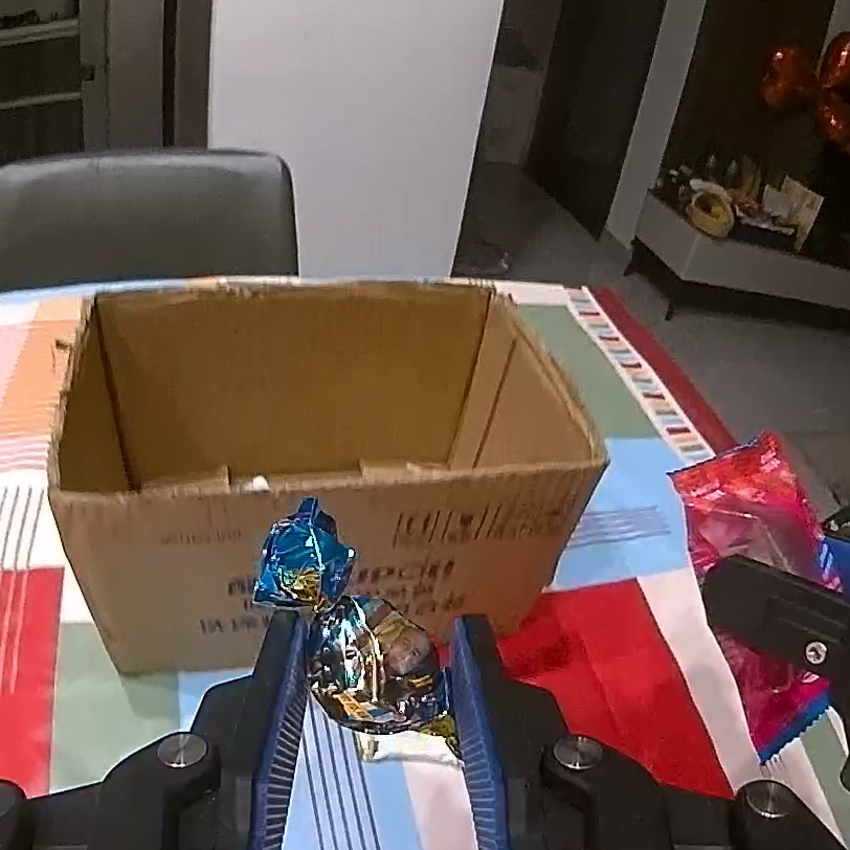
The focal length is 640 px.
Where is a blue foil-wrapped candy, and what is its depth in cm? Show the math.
Location: (372, 666)
Edge pixels: (266, 539), (423, 729)
Apparent span = √((423 − 266)² + (729 − 539)²) = 246 px
Actual span ≈ 4.7 cm
Depth = focal length × actual span ÷ apparent span = 640 × 4.7 ÷ 246 = 12.2 cm
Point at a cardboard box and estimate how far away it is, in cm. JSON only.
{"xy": [412, 406], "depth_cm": 41.1}
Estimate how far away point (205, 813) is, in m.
0.07
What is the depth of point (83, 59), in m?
1.18
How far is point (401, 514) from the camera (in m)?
0.26
